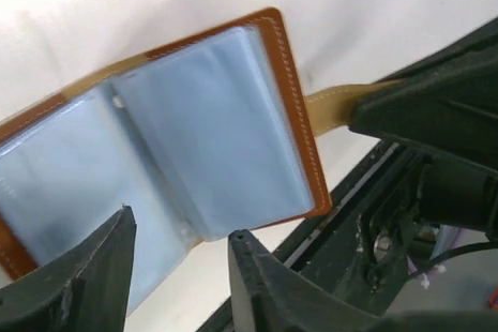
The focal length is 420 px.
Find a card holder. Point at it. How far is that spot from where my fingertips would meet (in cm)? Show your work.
Where the fingertips would meet: at (182, 239), depth ≈ 14.9 cm
Card holder: at (190, 133), depth ≈ 18.1 cm
Forward = object depth - fingertip depth = 18.1 - 14.9 = 3.2 cm
Right of the fingertips ≈ 0.2 cm
Down from the fingertips ≈ -4.1 cm
Total distance = √(forward² + right² + down²) = √(3.2² + 0.2² + (-4.1)²) = 5.2 cm
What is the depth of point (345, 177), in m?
0.33
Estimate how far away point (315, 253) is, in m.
0.31
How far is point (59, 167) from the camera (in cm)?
16.7
